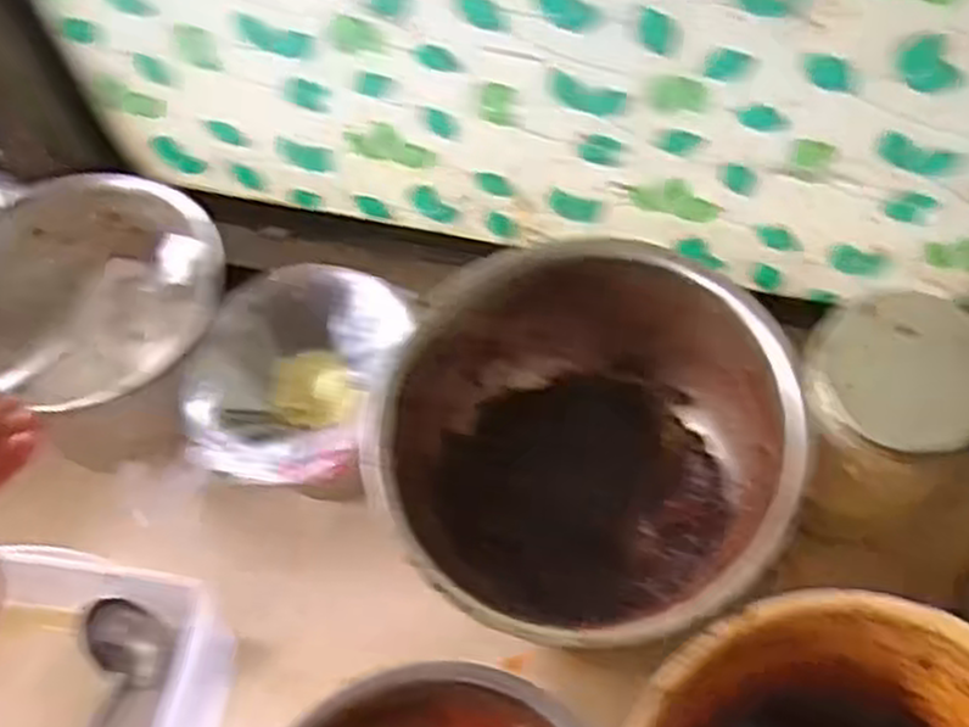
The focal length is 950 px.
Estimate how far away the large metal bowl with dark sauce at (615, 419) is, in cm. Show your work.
Edges: (361, 447), (814, 447)
Real span ~ 28.8 cm
Span in pixels = 814 - 361 = 453 px
Depth = focal length * real span / span in pixels = 950 * 28.8 / 453 = 60.4 cm
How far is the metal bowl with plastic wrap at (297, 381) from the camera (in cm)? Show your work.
Edges: (331, 264), (248, 484)
Real span ~ 15.2 cm
Span in pixels = sqrt((331 - 248)**2 + (484 - 264)**2) = 235 px
Depth = focal length * real span / span in pixels = 950 * 15.2 / 235 = 61.4 cm
